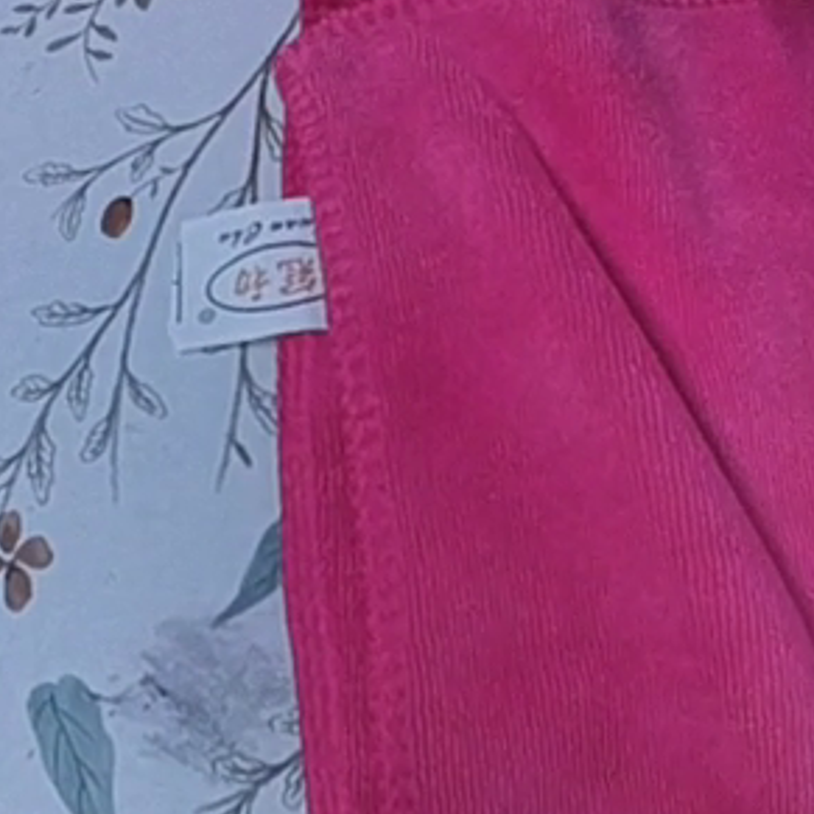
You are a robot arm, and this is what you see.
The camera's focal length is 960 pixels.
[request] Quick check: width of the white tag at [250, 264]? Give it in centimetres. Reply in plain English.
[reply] From the image, the width of the white tag at [250, 264] is estimated at 2.4 cm.
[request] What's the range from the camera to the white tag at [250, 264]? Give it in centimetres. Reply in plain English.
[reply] Along the camera's viewing axis, the white tag at [250, 264] is 15.4 cm out.
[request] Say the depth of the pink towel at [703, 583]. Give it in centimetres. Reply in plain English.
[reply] Looking through the camera, the pink towel at [703, 583] is about 13.2 cm away.
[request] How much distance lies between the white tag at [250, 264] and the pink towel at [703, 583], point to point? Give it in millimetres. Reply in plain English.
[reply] The white tag at [250, 264] and the pink towel at [703, 583] sit about 88 mm from each other.
